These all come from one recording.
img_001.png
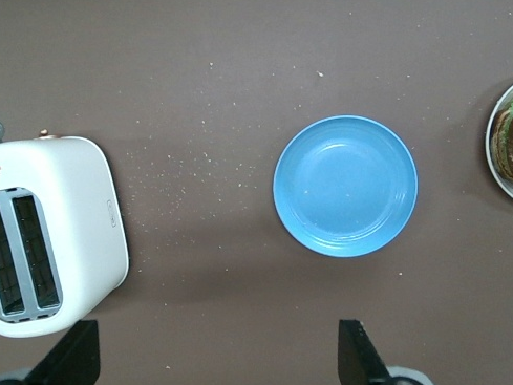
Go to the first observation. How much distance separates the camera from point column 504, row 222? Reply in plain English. Seen from the camera, point column 504, row 222 lies at a depth of 595 mm.
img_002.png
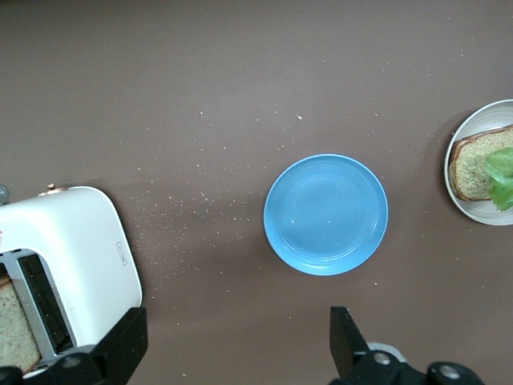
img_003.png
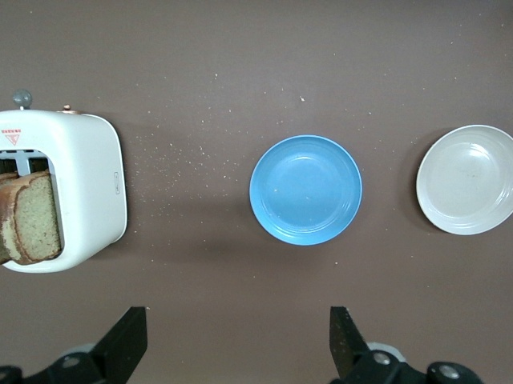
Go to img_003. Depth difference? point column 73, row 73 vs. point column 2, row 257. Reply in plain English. The additional distance from the camera to point column 73, row 73, beyond point column 2, row 257, is 152 mm.
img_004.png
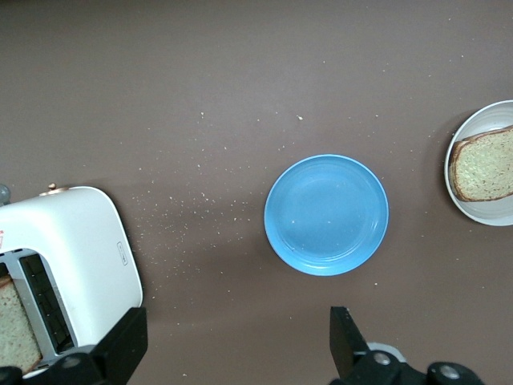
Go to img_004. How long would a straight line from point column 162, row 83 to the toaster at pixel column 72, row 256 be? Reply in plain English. The distance of point column 162, row 83 from the toaster at pixel column 72, row 256 is about 282 mm.
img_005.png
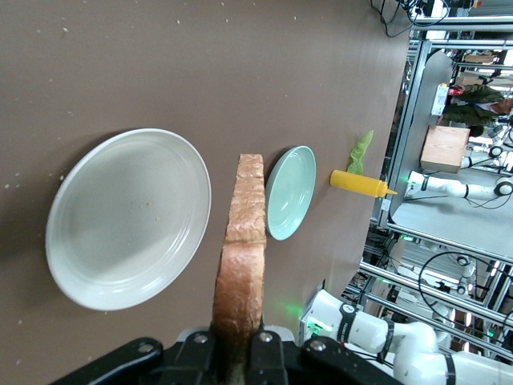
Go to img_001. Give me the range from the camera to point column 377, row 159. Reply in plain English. The distance between the camera and point column 377, row 159 comes out to 573 mm.
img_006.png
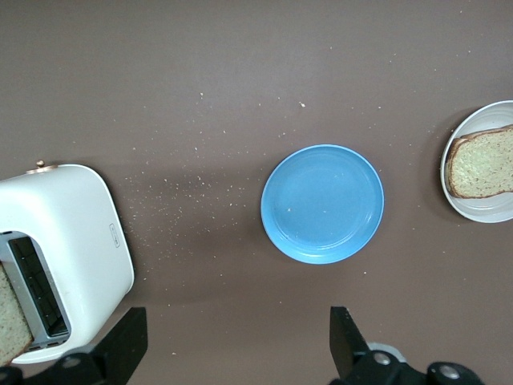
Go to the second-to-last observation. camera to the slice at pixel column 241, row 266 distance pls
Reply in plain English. Measured from the camera, the slice at pixel column 241, row 266 is 123 mm away.
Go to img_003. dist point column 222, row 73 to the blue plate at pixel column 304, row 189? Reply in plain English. The distance of point column 222, row 73 from the blue plate at pixel column 304, row 189 is about 248 mm.
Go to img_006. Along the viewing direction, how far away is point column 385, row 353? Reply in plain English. Point column 385, row 353 sits 105 mm from the camera.
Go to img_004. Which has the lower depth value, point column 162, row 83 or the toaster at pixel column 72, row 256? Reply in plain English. Of the toaster at pixel column 72, row 256 and point column 162, row 83, the one nearer the lens is the toaster at pixel column 72, row 256.
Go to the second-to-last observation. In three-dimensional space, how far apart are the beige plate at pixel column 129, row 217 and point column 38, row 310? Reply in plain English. The distance from the beige plate at pixel column 129, row 217 to point column 38, row 310 is 117 mm.
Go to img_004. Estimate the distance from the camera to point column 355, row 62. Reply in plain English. The camera is separated from point column 355, row 62 by 481 mm.
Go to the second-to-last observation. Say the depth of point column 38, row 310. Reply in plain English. The distance between the lens and point column 38, row 310 is 287 mm.
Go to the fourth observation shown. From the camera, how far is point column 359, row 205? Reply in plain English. The distance between the lens and point column 359, row 205 is 506 mm.
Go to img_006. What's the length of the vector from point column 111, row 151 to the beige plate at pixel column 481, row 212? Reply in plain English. In the real scene, point column 111, row 151 and the beige plate at pixel column 481, row 212 are separated by 619 mm, point to point.
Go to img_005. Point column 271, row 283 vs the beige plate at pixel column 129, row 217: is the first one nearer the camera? Nope.
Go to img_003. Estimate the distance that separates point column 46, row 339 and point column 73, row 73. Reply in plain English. In the real scene, point column 46, row 339 and point column 73, row 73 are separated by 521 mm, point to point.
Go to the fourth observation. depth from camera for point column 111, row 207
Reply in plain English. Point column 111, row 207 appears at a camera distance of 487 mm.
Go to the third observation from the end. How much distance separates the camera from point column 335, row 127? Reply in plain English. The range from the camera to point column 335, row 127 is 496 mm.
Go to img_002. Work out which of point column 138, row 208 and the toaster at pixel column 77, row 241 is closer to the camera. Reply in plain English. Between point column 138, row 208 and the toaster at pixel column 77, row 241, the lens is nearest to the toaster at pixel column 77, row 241.
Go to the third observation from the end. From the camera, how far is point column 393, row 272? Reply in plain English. Along the camera's viewing axis, point column 393, row 272 is 537 mm out.
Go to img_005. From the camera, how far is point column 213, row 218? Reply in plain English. Measured from the camera, point column 213, row 218 is 480 mm away.
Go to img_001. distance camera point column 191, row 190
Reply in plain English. The depth of point column 191, row 190 is 593 mm.
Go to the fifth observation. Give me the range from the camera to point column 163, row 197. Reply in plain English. Point column 163, row 197 sits 371 mm from the camera.
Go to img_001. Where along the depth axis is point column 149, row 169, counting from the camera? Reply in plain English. Measured from the camera, point column 149, row 169 is 589 mm away.
